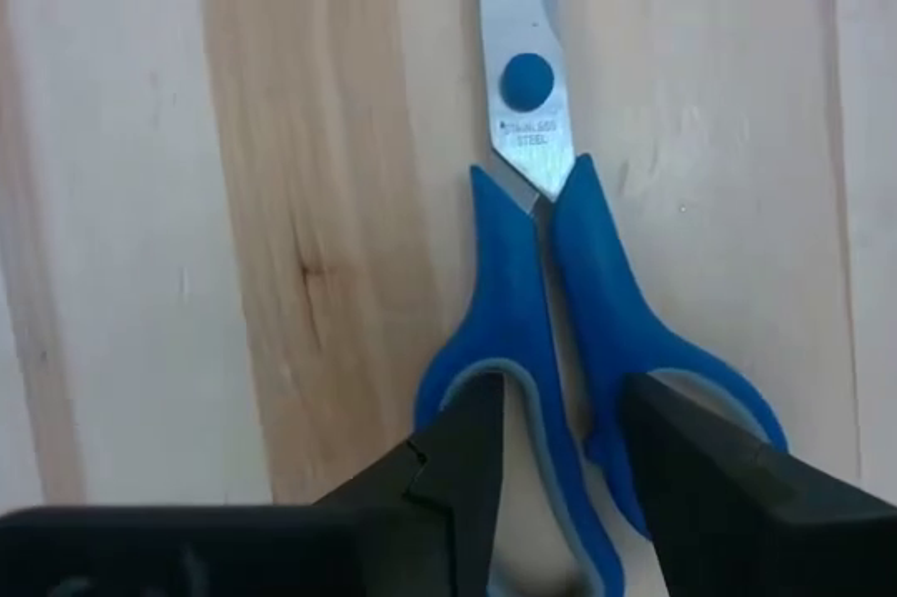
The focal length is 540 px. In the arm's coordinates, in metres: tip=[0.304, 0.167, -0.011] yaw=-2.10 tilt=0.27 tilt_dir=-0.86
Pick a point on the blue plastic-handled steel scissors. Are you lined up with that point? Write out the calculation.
Blue plastic-handled steel scissors: at (594, 286)
Spot straight below the gripper: (566, 394)
Offset right in the image ~ 0.004 m
Offset up in the image ~ 0.022 m
Image right, in the arm's axes = (cos(yaw), sin(yaw)) = (cos(-2.10), sin(-2.10)) = (-0.505, -0.863)
Image up, in the arm's axes = (-sin(yaw), cos(yaw)) = (0.863, -0.505)
Move = offset right * image right + offset up * image up = 0.004 * (-0.505, -0.863) + 0.022 * (0.863, -0.505) = (0.017, -0.015) m
Target = tip + move = (0.304, 0.167) + (0.017, -0.015) = (0.321, 0.152) m
Distance to move = sqrt(0.017**2 + (-0.015)**2) = 0.023 m
Lined up (within 0.02 m)? 0.023 >= 0.02, so no
